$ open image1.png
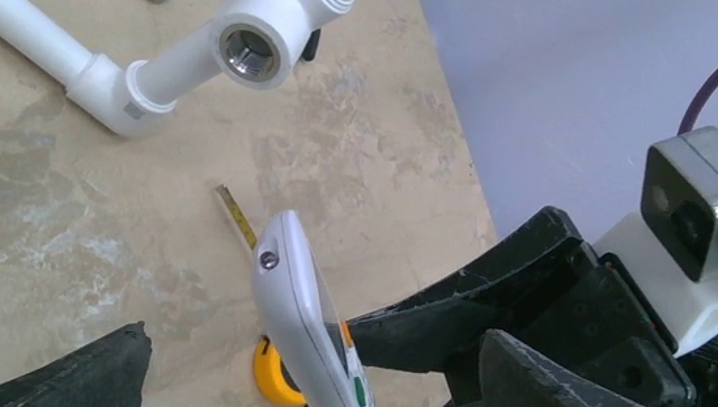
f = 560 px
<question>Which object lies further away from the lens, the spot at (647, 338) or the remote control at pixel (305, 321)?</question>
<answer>the spot at (647, 338)</answer>
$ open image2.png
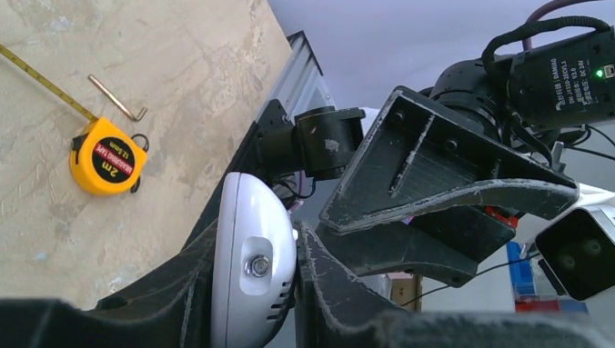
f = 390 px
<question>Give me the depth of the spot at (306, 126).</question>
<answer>approx. 46.7 centimeters</answer>
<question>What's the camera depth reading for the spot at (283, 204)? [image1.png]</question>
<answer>approx. 46.0 centimeters</answer>
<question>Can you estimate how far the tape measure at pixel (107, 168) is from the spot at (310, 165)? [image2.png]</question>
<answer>approx. 23.2 centimeters</answer>
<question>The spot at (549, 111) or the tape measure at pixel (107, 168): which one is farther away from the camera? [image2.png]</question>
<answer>the tape measure at pixel (107, 168)</answer>
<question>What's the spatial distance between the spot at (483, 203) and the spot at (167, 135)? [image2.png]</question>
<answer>approx. 31.9 centimeters</answer>
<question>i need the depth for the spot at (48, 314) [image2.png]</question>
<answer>approx. 3.4 centimeters</answer>
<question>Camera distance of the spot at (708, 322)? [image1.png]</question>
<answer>approx. 20.1 centimeters</answer>
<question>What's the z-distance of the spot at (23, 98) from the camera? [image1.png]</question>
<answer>approx. 32.0 centimeters</answer>
